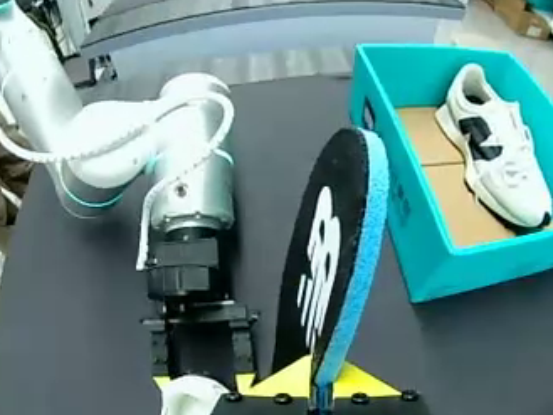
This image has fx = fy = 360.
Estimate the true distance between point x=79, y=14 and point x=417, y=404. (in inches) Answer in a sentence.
The 3D distance between point x=79, y=14 and point x=417, y=404 comes to 84.7 in.
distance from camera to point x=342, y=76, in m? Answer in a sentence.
The depth of point x=342, y=76 is 0.678 m.
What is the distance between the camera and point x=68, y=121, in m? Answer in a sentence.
Relative to the camera, point x=68, y=121 sits at a depth of 0.398 m.
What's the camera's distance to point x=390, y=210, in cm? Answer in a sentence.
The z-distance from the camera to point x=390, y=210 is 45.3 cm.
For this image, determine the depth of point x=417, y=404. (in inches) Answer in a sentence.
From the viewpoint of this photo, point x=417, y=404 is 3.0 in away.
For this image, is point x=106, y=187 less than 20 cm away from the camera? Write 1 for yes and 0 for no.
0
